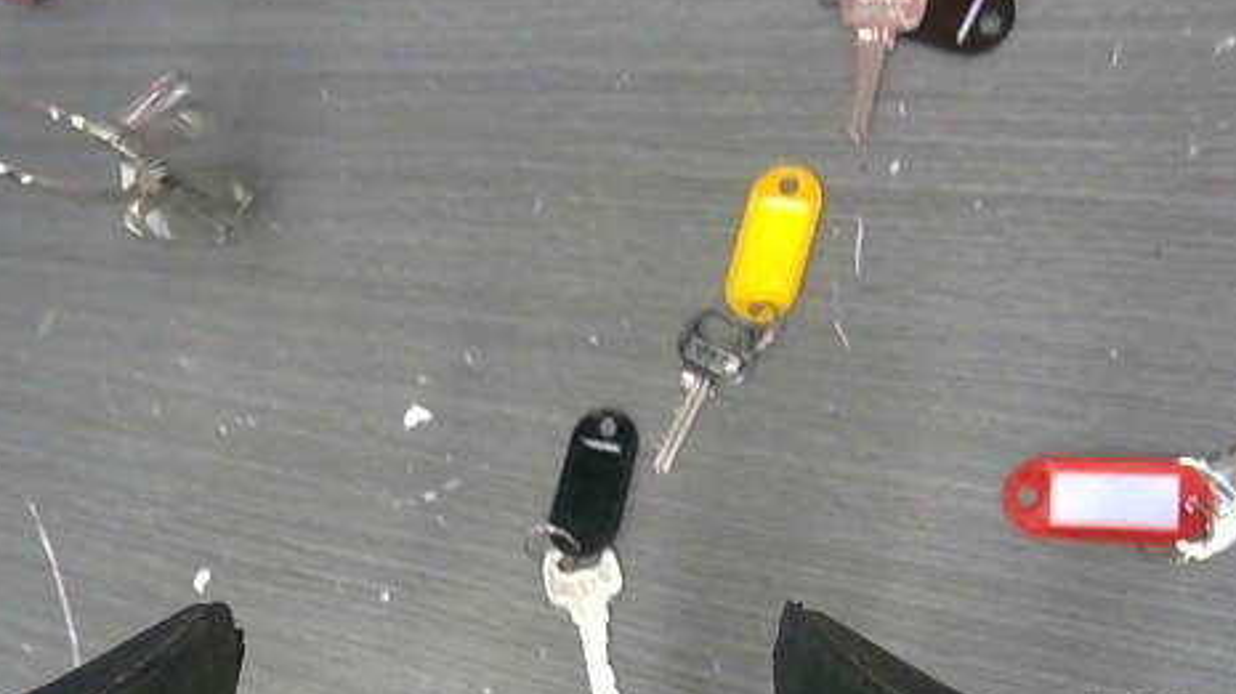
Input: To help someone find the yellow-tagged key at [782, 214], should I tell them to look right of the black-tagged key at [594, 487] in the image?
Output: Yes
Input: If the robot clears objects from left to right in the image, which does it pick first, the red-tagged key at [1101, 501] or the black-tagged key at [594, 487]?
Output: The black-tagged key
Input: Suppose the camera were aimed squarely at the yellow-tagged key at [782, 214]. Which way, right or left, should it pan to center the red-tagged key at [1101, 501]?
Output: Right
